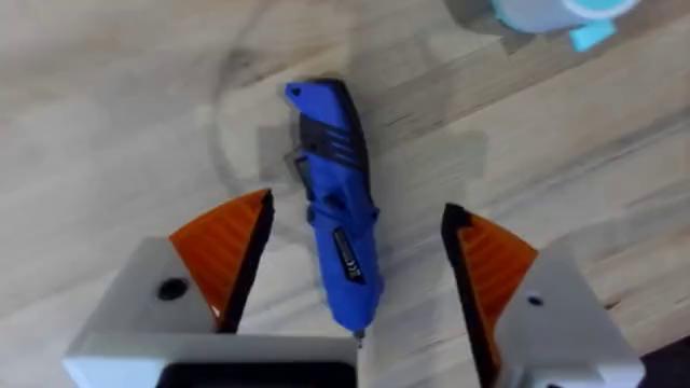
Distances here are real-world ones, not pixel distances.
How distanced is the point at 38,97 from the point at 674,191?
533mm

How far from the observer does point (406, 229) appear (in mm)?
341

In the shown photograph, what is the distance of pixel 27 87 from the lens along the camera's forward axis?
28.1 cm

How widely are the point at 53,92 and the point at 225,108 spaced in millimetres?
121

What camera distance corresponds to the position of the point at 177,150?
303mm

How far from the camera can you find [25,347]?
32.8 cm

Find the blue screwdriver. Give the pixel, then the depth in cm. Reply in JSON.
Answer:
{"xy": [336, 233], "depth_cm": 29.1}

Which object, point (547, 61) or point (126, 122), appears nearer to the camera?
point (126, 122)

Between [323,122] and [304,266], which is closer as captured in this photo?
[323,122]

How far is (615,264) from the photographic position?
375mm

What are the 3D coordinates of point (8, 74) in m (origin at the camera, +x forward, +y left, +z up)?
(0.278, 0.241, 0.080)

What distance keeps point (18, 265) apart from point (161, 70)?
0.19 meters

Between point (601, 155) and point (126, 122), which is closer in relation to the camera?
point (126, 122)

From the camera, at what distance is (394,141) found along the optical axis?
12.62 inches

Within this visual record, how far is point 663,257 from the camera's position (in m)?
0.38

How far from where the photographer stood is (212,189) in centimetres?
31.3

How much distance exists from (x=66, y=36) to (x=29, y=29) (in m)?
0.02

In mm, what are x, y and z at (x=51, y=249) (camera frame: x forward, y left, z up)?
(310, 235, -48)
